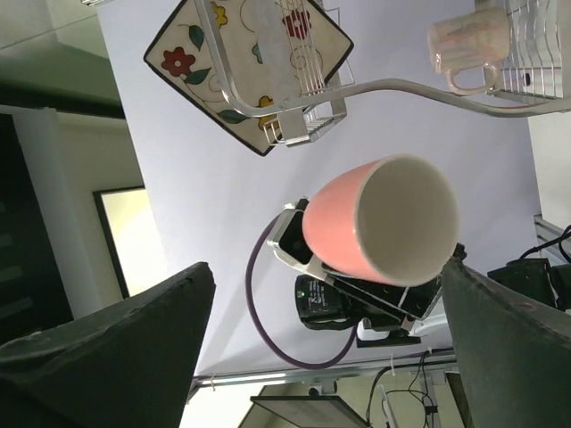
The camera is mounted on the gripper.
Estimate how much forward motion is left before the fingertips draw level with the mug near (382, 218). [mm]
About 92 mm, forward only.
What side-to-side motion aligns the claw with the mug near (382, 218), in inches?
1.5 in right, approximately.
